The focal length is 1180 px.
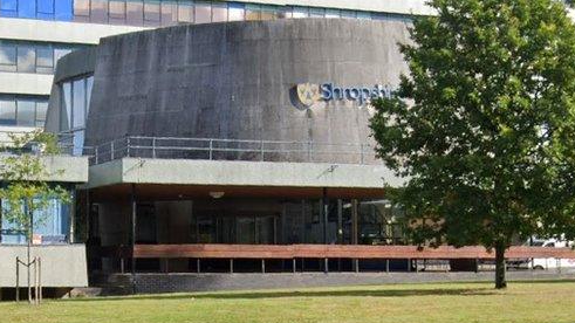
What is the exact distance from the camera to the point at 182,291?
4052 centimetres

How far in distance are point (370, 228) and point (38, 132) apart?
14.7m

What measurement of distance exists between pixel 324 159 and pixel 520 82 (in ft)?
50.3

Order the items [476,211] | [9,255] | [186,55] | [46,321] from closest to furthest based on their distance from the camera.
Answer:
[46,321] → [476,211] → [9,255] → [186,55]

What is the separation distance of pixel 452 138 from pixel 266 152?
13982 millimetres

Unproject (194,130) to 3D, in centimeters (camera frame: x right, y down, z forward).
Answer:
(-371, -125, 4729)

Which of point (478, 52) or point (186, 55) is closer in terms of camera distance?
point (478, 52)

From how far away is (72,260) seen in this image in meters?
41.3

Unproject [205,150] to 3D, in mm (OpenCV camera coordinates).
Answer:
(-3161, -430, 45504)

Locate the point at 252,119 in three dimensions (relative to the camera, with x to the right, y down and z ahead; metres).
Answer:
(-1.40, -1.66, 46.98)

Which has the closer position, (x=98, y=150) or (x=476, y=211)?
(x=476, y=211)

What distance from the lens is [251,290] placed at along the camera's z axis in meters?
37.8

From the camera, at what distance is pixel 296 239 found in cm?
5041

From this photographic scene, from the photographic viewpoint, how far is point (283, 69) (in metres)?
47.5

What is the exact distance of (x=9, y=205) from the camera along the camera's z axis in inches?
1540

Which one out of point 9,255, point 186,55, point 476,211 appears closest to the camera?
point 476,211

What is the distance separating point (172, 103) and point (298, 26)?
6.00 m

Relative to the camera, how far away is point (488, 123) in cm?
3239

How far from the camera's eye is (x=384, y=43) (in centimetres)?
4868

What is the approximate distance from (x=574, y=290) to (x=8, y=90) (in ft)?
165

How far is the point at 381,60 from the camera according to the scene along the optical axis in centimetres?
4847

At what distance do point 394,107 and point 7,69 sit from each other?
152 feet

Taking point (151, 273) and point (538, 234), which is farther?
point (151, 273)
